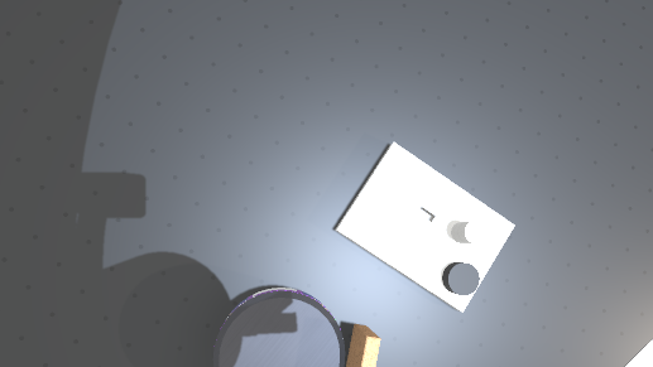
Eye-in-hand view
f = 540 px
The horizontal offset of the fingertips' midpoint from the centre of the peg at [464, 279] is 11 centimetres.
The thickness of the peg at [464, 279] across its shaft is 2 centimetres.
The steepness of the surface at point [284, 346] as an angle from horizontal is 0°.
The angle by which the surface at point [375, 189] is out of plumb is 90°.
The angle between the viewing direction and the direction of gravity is 8°.
